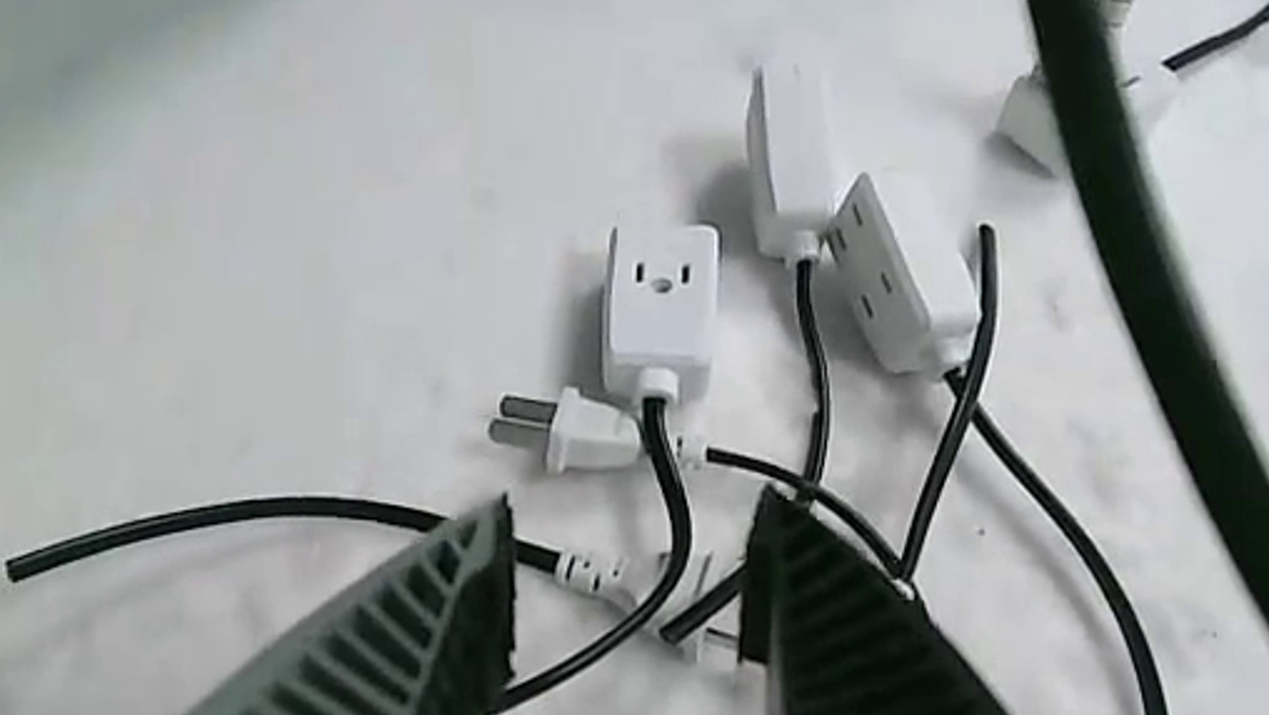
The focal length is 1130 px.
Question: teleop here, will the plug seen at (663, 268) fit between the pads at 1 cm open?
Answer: No

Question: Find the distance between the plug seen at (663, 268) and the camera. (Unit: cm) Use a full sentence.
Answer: The photo places the plug seen at (663, 268) at a depth of 26.8 cm.

